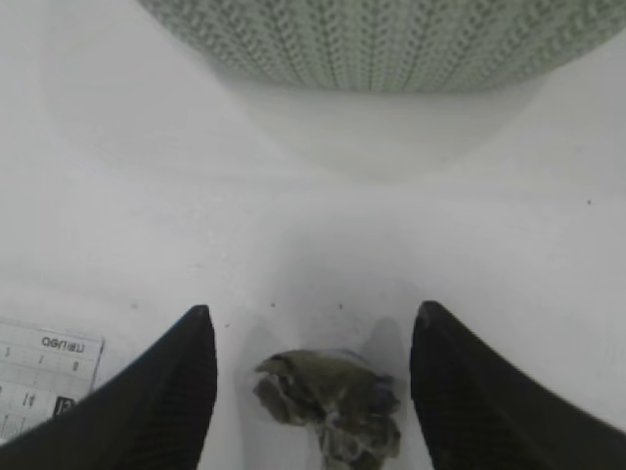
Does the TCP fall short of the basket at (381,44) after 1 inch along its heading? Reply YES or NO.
NO.
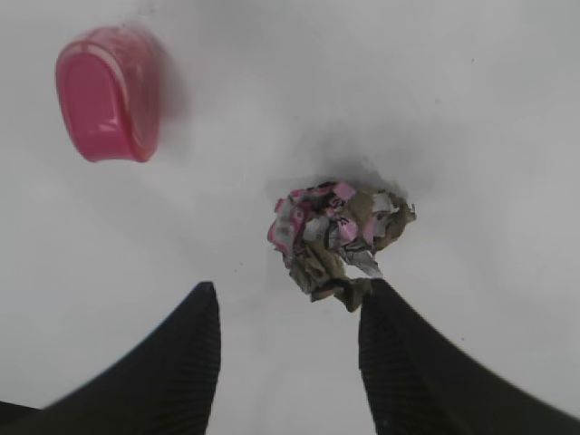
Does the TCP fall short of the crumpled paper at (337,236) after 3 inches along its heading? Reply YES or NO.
NO.
